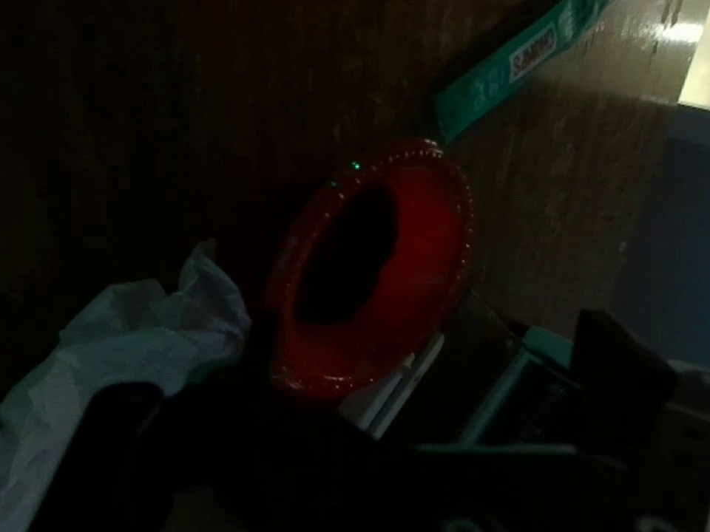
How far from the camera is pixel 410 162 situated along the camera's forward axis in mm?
265

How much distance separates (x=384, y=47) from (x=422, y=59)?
3.2 cm

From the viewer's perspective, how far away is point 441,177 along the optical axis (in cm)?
28.6

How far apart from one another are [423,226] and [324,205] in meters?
0.10

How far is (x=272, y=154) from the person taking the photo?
0.26 metres

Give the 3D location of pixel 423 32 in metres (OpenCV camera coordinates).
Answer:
(0.036, -0.126, 0.295)

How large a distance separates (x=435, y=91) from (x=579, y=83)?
0.563 ft

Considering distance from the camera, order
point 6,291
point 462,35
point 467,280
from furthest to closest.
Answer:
point 467,280, point 462,35, point 6,291

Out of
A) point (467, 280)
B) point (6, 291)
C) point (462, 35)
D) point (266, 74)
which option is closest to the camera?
point (6, 291)

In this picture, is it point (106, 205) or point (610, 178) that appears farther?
point (610, 178)

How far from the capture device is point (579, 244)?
564mm

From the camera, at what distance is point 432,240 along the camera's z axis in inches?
12.78

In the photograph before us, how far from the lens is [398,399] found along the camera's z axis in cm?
36.8

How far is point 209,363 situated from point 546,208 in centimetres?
33.4

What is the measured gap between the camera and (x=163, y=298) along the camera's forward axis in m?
0.25

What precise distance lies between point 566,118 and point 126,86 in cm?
35.1

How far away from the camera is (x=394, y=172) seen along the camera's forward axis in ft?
0.88

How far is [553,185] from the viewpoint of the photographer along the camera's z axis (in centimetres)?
47.2

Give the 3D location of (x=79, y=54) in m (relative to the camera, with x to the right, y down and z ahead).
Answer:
(-0.096, -0.074, 0.185)

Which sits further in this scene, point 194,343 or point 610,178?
point 610,178

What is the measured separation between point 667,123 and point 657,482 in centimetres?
60.4

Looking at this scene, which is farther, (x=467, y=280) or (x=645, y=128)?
(x=645, y=128)

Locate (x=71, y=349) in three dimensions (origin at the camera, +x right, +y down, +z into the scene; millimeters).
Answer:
(-118, 35, 220)
